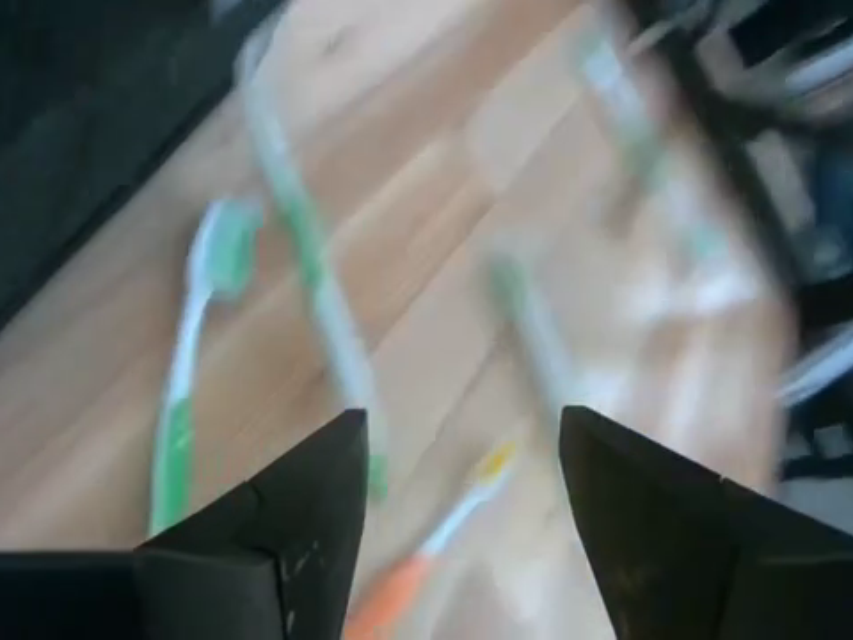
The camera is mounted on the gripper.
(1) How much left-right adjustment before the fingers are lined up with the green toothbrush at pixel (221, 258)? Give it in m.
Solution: 0.077 to the left
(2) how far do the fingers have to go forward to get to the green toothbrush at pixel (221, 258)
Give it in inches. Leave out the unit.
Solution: 3.6
